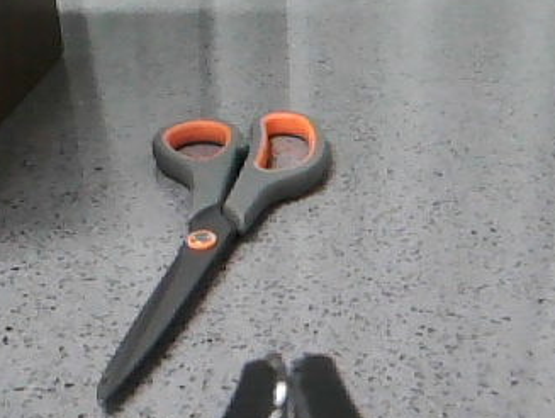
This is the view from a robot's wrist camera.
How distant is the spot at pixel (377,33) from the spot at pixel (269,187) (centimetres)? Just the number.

25.1

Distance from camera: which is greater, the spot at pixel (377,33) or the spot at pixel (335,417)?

spot at pixel (377,33)

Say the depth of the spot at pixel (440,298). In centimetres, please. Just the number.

27.6

